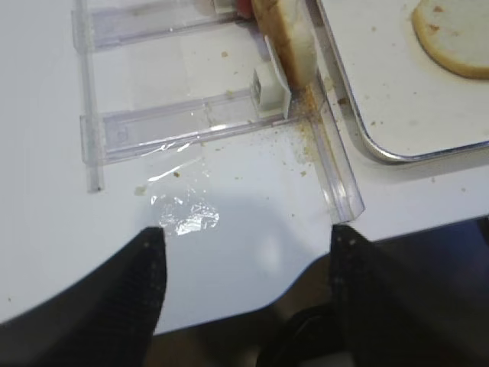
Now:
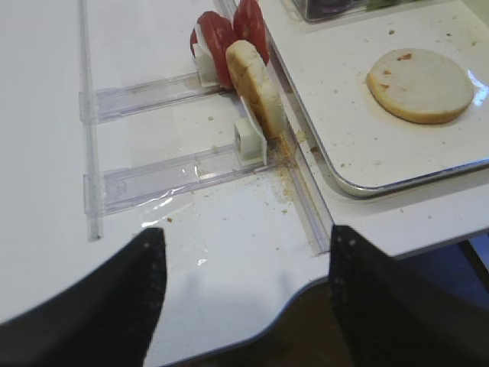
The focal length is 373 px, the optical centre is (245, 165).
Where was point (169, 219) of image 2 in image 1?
[176, 174]
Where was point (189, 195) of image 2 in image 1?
[199, 147]
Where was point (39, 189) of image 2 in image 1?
[31, 128]
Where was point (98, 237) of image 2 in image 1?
[99, 189]
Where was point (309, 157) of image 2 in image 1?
[335, 110]
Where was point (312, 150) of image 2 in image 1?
[340, 102]
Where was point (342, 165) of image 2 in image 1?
[373, 123]
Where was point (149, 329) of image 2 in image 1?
on the gripper
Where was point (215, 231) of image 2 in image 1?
[226, 190]
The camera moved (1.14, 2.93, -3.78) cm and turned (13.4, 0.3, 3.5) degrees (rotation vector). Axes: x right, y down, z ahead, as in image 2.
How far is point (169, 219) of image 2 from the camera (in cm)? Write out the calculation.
Same point in image 1: (176, 174)
Lens distortion: small
With the camera's turn undone = (176, 174) rotated by (-13.4, -0.3, -3.5) degrees = (175, 268)
Shift in y = 268 - 219 = 49 px
Pixels from centre = 268 - 165 = 103 px
Depth = (focal length × move down - pixels from centre × move ahead) / shift = (373 × 2.93 - 103 × (-3.78)) / 49 = (1092.89 - (-389.34)) / 49 = 1482.23 / 49 = 30.2 cm
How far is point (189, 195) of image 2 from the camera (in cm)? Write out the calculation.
Same point in image 1: (199, 147)
Lens distortion: small
With the camera's turn undone = (199, 147) rotated by (-13.4, -0.3, -3.5) degrees = (198, 238)
Shift in y = 238 - 195 = 43 px
Pixels from centre = 238 - 165 = 73 px
Depth = (focal length × move down - pixels from centre × move ahead) / shift = (373 × 2.93 - 73 × (-3.78)) / 43 = (1092.89 - (-275.94)) / 43 = 1368.83 / 43 = 31.8 cm
